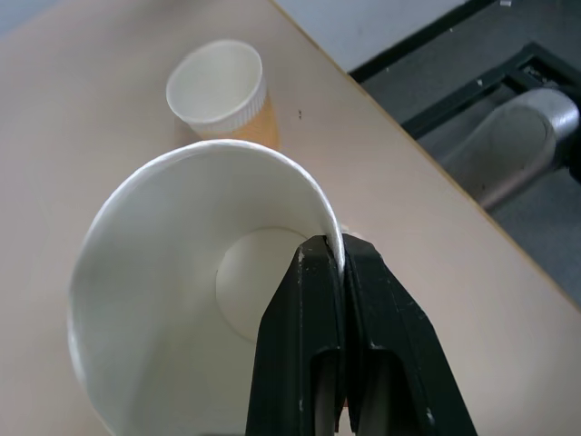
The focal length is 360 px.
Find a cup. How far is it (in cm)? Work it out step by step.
Pixel: (216, 91)
Endpoints: (175, 113), (266, 90)
Size in the image = sqrt((266 - 175)**2 + (113 - 90)**2) = 94 px
Actual size ~ 6.6 cm
Distance from the camera = focal length * actual size / size in the image = 360 * 6.6 / 94 = 25.3 cm
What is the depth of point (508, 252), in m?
0.243
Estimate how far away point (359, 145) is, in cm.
29.4
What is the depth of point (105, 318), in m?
0.098
